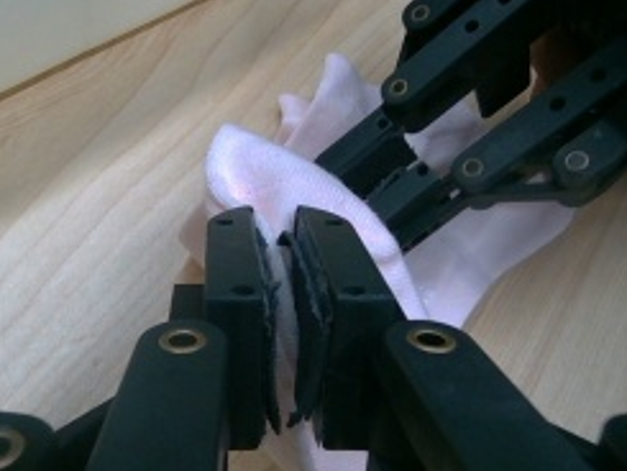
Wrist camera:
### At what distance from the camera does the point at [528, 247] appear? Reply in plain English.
Its depth is about 0.201 m.

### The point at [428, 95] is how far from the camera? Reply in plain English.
It's 0.164 m away.

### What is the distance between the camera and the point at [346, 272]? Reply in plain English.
Its depth is about 0.082 m.

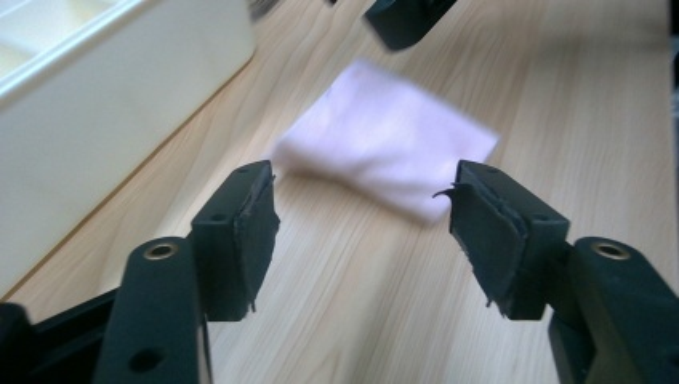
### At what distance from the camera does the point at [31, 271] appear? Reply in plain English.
Its depth is about 0.170 m.

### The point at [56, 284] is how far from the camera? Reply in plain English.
It's 0.168 m away.

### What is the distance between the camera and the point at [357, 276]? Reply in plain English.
Its depth is about 0.161 m.

